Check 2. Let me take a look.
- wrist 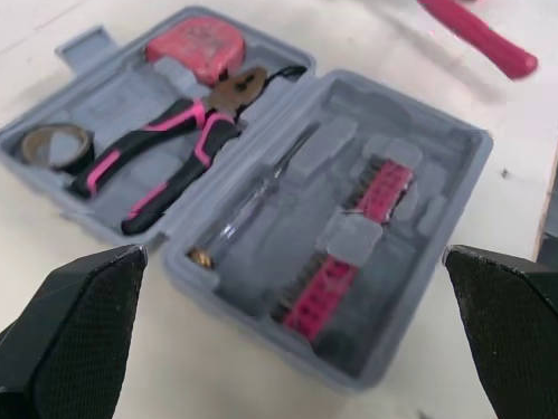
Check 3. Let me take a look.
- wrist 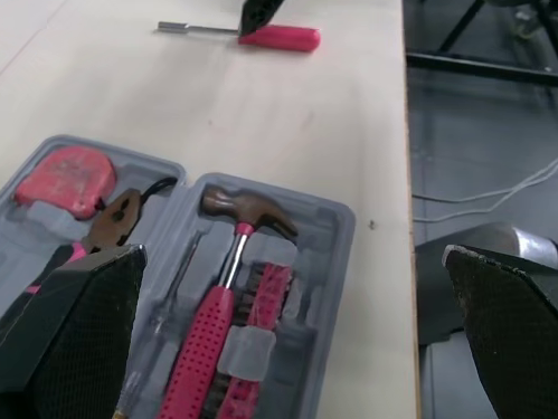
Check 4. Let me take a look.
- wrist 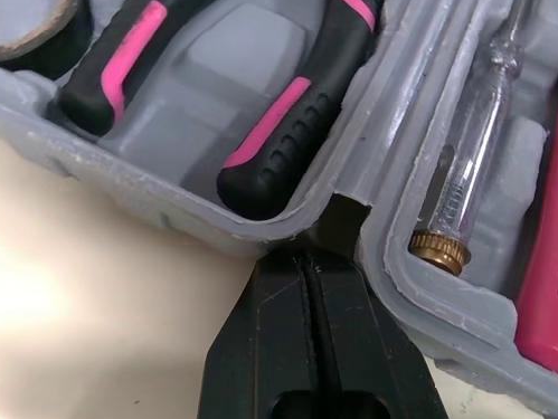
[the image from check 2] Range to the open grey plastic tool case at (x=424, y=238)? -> Along the camera's viewing axis, the open grey plastic tool case at (x=424, y=238) is 24.3 centimetres out.
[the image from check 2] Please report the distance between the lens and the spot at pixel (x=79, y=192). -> The spot at pixel (x=79, y=192) appears at a camera distance of 23.5 centimetres.
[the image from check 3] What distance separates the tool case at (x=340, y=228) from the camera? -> The scene depth at the tool case at (x=340, y=228) is 31.3 centimetres.
